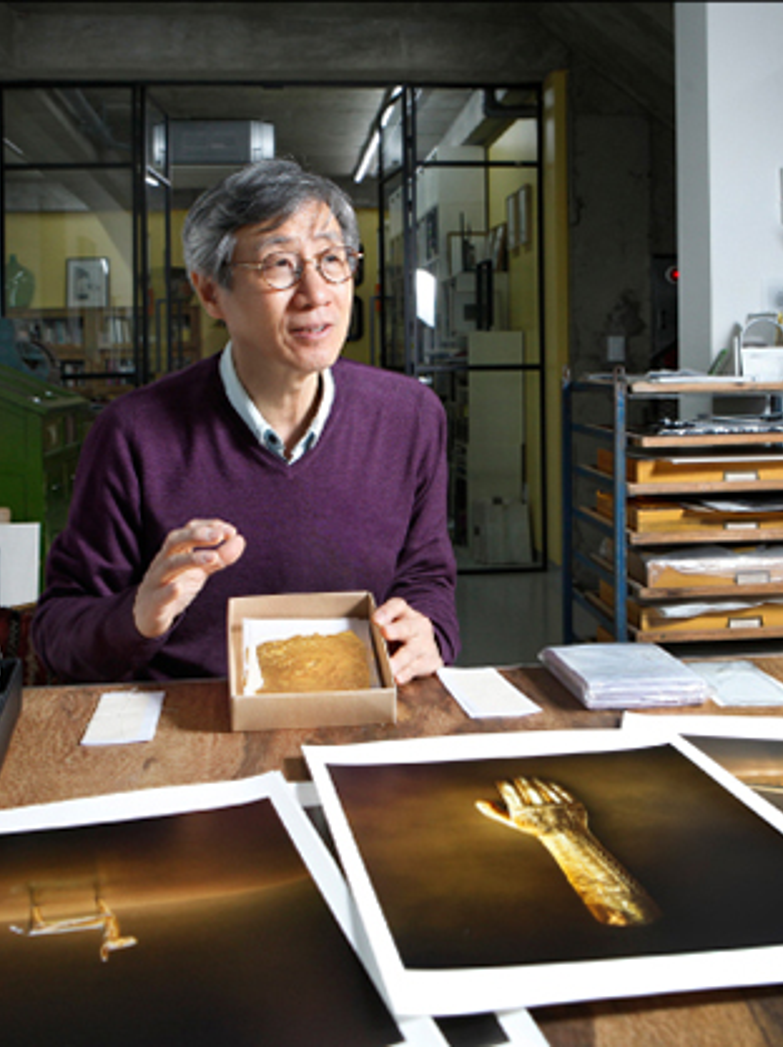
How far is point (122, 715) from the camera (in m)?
1.136
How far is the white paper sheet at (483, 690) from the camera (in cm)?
121.5
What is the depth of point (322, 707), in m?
1.086
